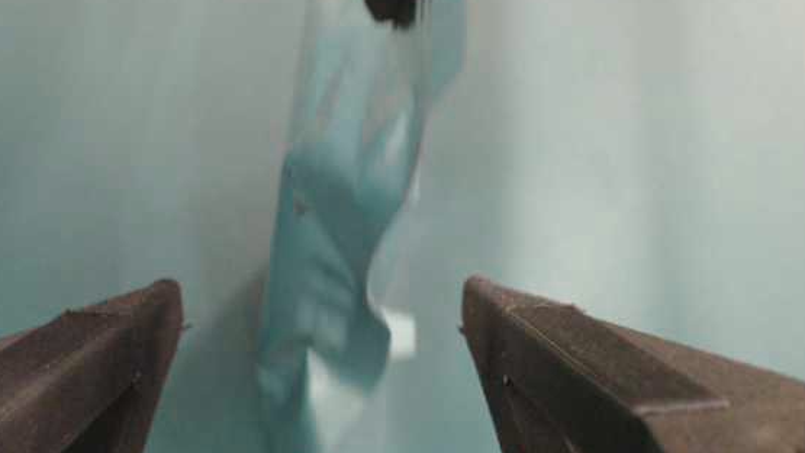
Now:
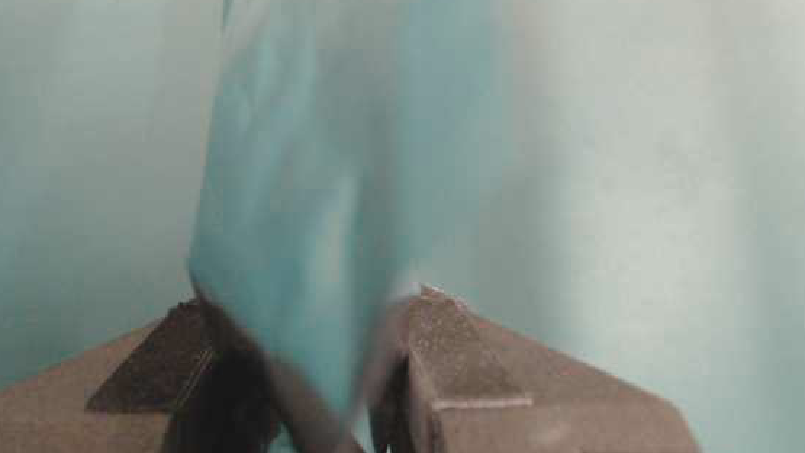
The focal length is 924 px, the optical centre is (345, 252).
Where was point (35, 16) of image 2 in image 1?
[148, 58]
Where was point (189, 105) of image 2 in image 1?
[261, 136]
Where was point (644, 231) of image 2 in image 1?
[582, 261]
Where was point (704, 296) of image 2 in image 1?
[620, 310]
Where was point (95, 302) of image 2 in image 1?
[187, 266]
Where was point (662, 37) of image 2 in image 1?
[608, 126]
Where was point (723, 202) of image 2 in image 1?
[640, 247]
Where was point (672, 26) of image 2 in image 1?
[616, 120]
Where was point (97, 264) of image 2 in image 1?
[190, 240]
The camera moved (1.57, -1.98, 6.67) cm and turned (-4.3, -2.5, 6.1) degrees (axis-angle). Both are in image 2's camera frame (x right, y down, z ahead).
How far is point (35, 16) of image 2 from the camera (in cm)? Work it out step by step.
Same point in image 1: (148, 58)
Lens distortion: small
Corrected for the turn = (148, 58) rotated by (4.3, 2.5, -6.1) degrees = (163, 7)
Disparity in x = 163 - 35 = 128 px
Pixels from centre = 163 - 345 = -182 px
Depth = (focal length · move right - pixels from centre · move ahead) / disparity = (924 · 1.57 - (-182) · 6.67) / 128 = (1450.68 - (-1213.94)) / 128 = 2664.62 / 128 = 20.8 cm
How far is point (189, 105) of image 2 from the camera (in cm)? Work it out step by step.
Same point in image 1: (261, 136)
Lens distortion: small
Corrected for the turn = (261, 136) rotated by (4.3, 2.5, -6.1) degrees = (285, 73)
Disparity in x = 285 - 189 = 96 px
Pixels from centre = 285 - 345 = -60 px
Depth = (focal length · move right - pixels from centre · move ahead) / disparity = (924 · 1.57 - (-60) · 6.67) / 96 = (1450.68 - (-400.2)) / 96 = 1850.88 / 96 = 19.3 cm
